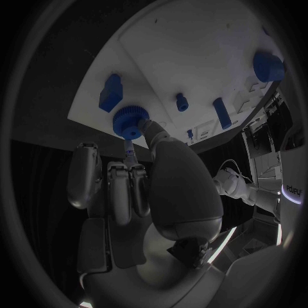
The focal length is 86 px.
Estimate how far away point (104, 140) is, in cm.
18.2
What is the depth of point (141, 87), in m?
0.088
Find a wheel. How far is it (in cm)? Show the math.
Location: (130, 121)
Edges: (122, 136), (136, 106)
Size in the image = √((136 − 122)² + (136 − 106)²) = 33 px
True size ≈ 4.6 cm
Depth = focal length × true size ÷ size in the image = 86 × 4.6 ÷ 33 = 12.0 cm
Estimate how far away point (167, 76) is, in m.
0.067
